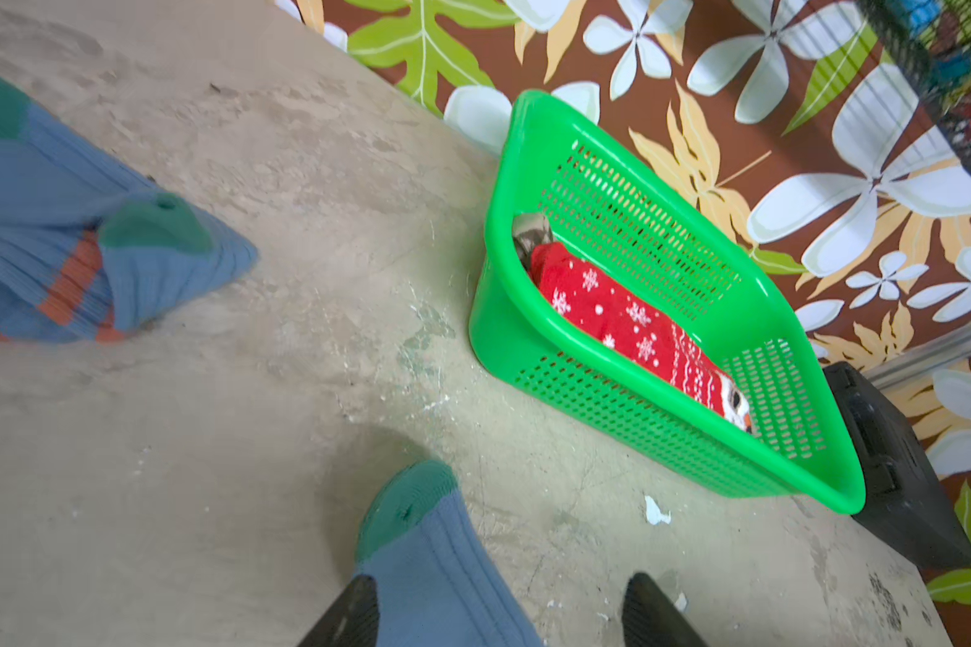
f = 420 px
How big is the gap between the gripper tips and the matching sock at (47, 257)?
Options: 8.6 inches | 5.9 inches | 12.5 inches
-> 8.6 inches
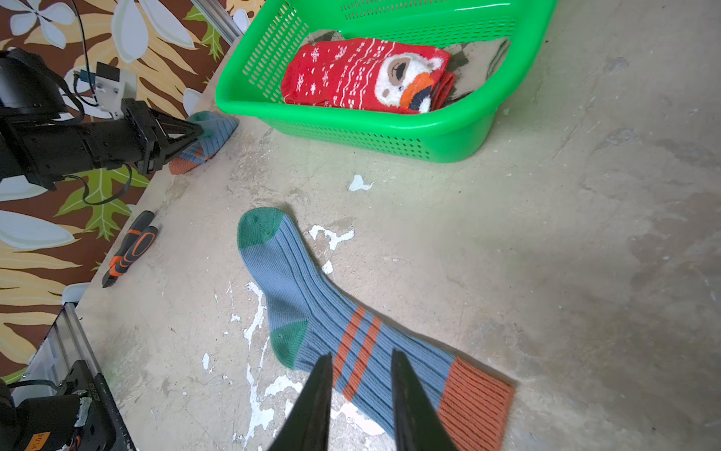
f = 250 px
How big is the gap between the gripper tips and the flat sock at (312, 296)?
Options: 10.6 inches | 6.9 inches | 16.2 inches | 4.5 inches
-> 6.9 inches
